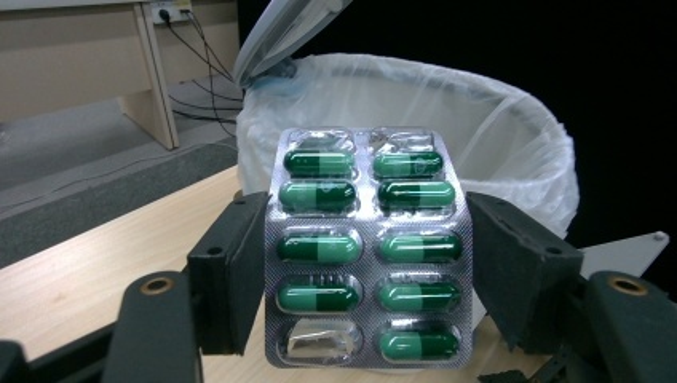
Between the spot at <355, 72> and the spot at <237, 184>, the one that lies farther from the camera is the spot at <237, 184>.
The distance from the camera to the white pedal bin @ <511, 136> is 28.4 centimetres.
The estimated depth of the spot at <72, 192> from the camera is 140.4 centimetres.
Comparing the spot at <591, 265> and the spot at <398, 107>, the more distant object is the spot at <398, 107>.
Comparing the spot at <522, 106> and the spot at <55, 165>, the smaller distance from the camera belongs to the spot at <522, 106>.
